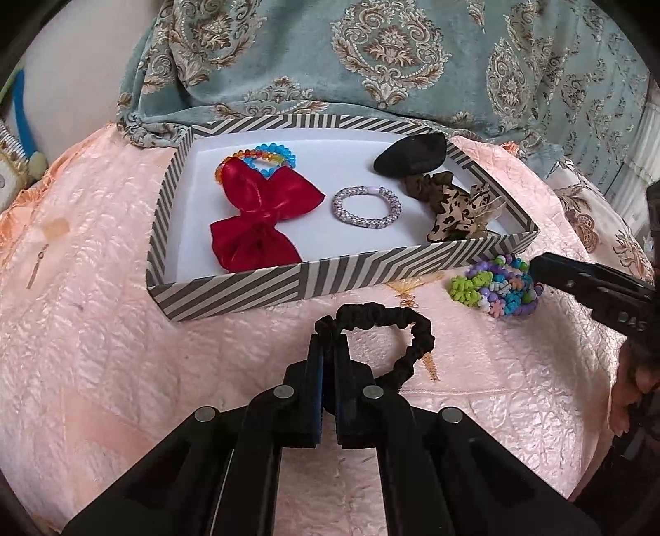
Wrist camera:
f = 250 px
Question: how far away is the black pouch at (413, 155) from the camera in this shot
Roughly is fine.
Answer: 24 centimeters

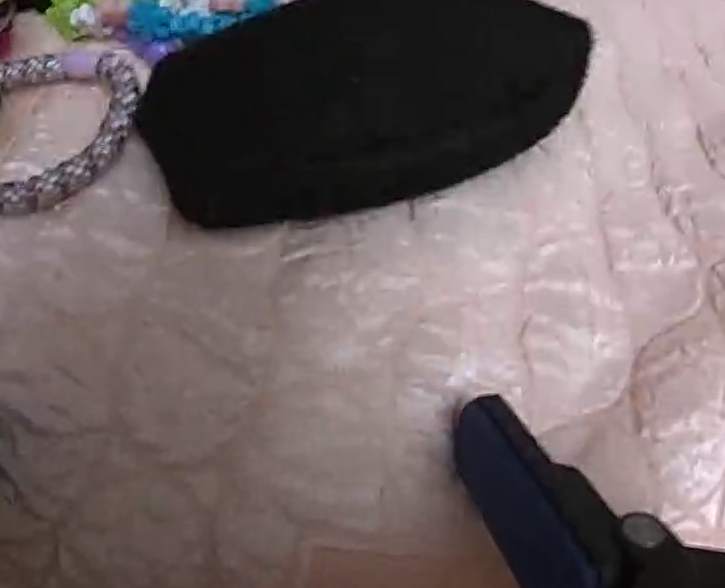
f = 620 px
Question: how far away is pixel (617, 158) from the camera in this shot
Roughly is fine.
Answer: 17 centimeters

